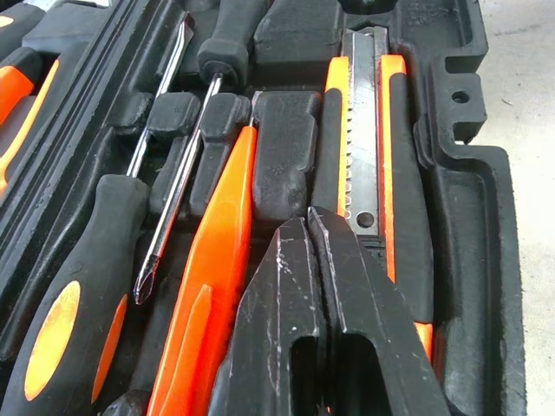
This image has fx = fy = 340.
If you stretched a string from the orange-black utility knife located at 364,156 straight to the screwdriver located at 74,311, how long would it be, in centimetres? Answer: 9.5
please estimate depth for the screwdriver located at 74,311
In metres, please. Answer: 0.090
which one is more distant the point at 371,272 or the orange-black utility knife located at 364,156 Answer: orange-black utility knife located at 364,156
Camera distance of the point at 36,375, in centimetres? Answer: 8.3
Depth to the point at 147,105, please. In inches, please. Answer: 5.2
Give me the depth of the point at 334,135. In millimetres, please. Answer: 114
